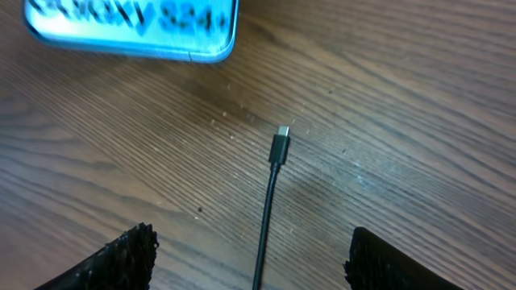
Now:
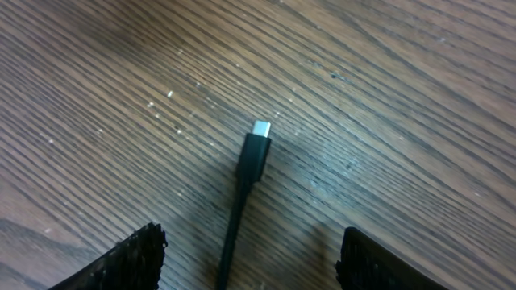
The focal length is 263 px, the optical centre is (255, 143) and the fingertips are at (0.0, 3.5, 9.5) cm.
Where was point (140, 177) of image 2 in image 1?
[210, 167]
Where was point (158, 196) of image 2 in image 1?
[221, 178]
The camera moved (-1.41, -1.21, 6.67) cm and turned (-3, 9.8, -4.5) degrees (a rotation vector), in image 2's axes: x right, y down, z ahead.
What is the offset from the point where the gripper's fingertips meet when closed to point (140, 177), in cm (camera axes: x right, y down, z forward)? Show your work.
In image 1: (210, 167)
Lens distortion: small
With the camera's turn undone = (210, 167) rotated by (3, -9.8, 4.5) degrees = (161, 148)
Shift in y = 148 − 177 = -29 px
Pixels from centre = 148 − 143 = 5 px
Depth = (focal length × move down − pixels from centre × move ahead) / shift = (263 × (-1.21) − 5 × 6.67) / (-29) = (-318.23 − 33.35) / (-29) = -351.58 / (-29) = 12.1 cm
Right of the camera = (x − centre x) × depth / focal length = (140 − 255) × 12.1 / 263 = -5.3 cm
Down from the camera = (y − centre y) × depth / focal length = (177 − 143) × 12.1 / 263 = 1.6 cm
From the fingertips = (right, down, depth) − fingertips = (-5.3, 1.6, 12.1) − (0.0, 3.5, 9.5) = (-5.3, -1.9, 2.6) cm
Between the fingers? no
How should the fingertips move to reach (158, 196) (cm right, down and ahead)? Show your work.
In image 1: (221, 178)
Lens distortion: small
With the camera's turn undone = (221, 178) rotated by (3, -9.8, 4.5) degrees = (172, 160)
Shift in y = 160 − 196 = -36 px
Pixels from centre = 160 − 143 = 17 px
Depth = (focal length × move down − pixels from centre × move ahead) / shift = (263 × (-1.21) − 17 × 6.67) / (-36) = (-318.23 − 113.39) / (-36) = -431.62 / (-36) = 12.0 cm
Right of the camera = (x − centre x) × depth / focal length = (158 − 255) × 12.0 / 263 = -4.4 cm
Down from the camera = (y − centre y) × depth / focal length = (196 − 143) × 12.0 / 263 = 2.4 cm
From the fingertips = (right, down, depth) − fingertips = (-4.4, 2.4, 12.0) − (0.0, 3.5, 9.5) = (-4.4, -1.1, 2.5) cm
Between the fingers? no
